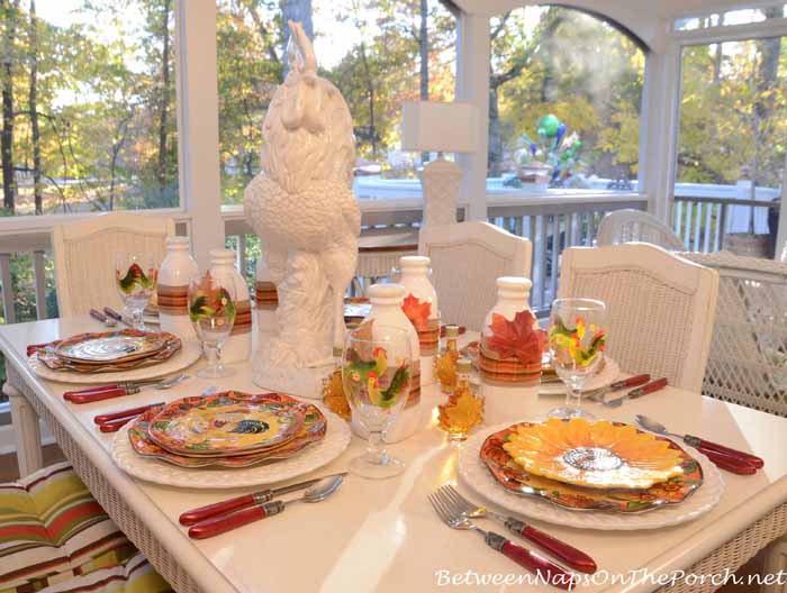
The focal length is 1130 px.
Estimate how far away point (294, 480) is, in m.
1.46
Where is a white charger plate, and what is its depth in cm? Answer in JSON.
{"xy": [580, 517], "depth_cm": 131.2}
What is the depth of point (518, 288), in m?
1.64
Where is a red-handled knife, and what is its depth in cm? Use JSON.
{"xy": [242, 501], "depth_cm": 136.7}
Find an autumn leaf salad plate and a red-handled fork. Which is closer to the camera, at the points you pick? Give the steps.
Autumn leaf salad plate: pixel (590, 465), depth ≈ 143.3 cm
Red-handled fork: pixel (522, 531), depth ≈ 130.1 cm
Compare the depths: 130.1 < 143.3
Answer: red-handled fork
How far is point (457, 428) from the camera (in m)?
1.60
